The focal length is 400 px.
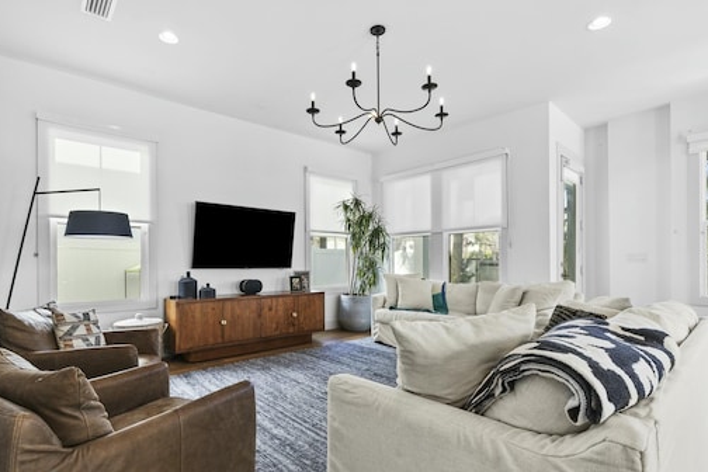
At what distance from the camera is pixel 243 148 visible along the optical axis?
526 centimetres

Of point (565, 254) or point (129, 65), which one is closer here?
point (129, 65)

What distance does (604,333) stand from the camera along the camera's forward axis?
1247 millimetres

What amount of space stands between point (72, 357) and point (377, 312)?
3.45 meters

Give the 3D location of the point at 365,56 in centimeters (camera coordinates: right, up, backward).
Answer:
(11, 161, -370)

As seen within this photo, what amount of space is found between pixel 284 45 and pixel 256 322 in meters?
2.93

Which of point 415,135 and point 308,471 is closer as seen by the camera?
point 308,471

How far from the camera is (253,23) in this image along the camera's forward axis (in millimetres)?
3211

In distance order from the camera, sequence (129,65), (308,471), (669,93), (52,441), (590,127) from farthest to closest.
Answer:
1. (590,127)
2. (669,93)
3. (129,65)
4. (308,471)
5. (52,441)

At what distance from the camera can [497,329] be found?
131cm

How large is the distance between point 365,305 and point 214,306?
233 centimetres

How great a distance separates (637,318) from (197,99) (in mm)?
4578

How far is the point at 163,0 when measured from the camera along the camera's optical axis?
291 cm

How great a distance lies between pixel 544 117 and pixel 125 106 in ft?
15.5

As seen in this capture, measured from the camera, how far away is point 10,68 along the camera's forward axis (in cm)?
366

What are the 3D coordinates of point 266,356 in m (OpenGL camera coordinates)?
(-1.00, -1.38, -4.48)

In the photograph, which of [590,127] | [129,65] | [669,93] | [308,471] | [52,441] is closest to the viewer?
[52,441]

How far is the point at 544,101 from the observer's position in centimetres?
481

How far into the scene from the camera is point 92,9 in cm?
297

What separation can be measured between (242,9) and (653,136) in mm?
5073

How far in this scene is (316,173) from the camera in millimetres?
5993

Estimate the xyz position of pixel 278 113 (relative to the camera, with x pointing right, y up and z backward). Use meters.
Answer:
(-0.93, 1.51, -5.03)

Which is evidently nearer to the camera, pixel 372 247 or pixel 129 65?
pixel 129 65
